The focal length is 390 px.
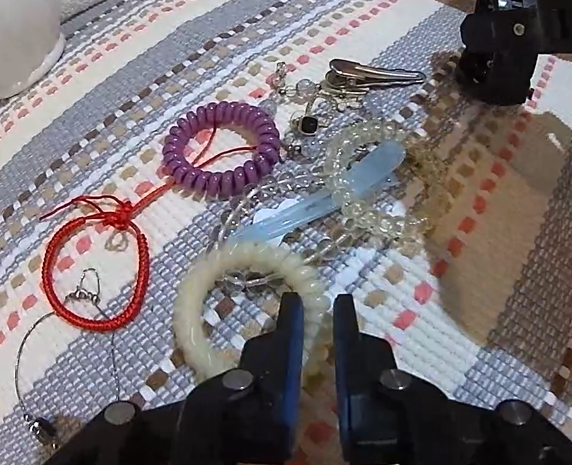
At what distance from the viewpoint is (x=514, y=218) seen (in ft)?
0.494

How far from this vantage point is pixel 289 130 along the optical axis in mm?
179

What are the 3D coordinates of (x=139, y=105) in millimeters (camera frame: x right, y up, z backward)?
(-83, 68, -196)

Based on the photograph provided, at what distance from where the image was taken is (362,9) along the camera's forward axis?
231 mm

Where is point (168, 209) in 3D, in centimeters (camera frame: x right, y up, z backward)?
(-5.1, 1.0, -16.3)

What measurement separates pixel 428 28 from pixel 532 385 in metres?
0.220

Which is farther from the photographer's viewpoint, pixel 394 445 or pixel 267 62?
pixel 267 62

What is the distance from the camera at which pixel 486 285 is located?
0.452 ft

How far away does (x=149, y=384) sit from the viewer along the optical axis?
0.128m

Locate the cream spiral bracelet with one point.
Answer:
(223, 289)

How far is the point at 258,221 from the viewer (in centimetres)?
15.4

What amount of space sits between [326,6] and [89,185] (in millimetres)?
191

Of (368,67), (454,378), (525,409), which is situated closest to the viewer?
(525,409)

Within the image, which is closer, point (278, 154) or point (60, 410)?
point (60, 410)

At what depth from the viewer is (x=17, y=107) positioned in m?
0.207

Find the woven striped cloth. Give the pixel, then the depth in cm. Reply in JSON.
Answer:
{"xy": [513, 289], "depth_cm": 13.6}

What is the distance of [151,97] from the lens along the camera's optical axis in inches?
7.88

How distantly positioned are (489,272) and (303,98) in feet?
0.400

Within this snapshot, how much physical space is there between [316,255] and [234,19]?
0.586 feet
